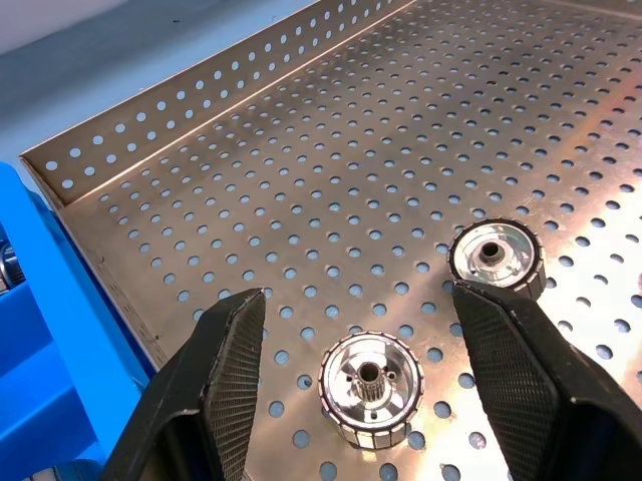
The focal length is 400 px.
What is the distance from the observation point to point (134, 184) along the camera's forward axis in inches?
12.91

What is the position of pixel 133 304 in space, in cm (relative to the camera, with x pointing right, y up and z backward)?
(-12.3, -4.0, -25.8)

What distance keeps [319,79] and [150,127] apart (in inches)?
6.41

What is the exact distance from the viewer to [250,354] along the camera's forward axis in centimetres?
8.9

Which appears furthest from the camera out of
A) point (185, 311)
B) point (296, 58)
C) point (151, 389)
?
point (296, 58)

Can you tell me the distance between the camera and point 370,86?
14.46 inches

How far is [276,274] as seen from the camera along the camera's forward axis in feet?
0.85

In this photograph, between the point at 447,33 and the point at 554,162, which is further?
the point at 447,33

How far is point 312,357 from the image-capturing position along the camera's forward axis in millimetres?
220

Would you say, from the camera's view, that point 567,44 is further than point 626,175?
Yes

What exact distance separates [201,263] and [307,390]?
11.8 centimetres

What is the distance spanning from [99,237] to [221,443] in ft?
0.90

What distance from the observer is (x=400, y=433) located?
181mm

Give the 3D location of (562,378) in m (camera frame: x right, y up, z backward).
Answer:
(0.038, -0.021, -0.062)

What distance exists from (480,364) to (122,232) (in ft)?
0.92

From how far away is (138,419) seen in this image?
0.06 m

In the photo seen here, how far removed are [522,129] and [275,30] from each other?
0.768 ft

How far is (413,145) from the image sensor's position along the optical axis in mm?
315

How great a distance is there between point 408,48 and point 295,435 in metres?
0.37

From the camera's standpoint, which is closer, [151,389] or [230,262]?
[151,389]

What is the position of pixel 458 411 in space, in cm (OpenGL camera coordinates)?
(6.7, -8.2, -19.2)

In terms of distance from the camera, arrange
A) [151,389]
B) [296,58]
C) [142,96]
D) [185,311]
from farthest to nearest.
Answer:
[296,58] > [142,96] > [185,311] > [151,389]

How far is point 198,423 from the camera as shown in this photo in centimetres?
6.1
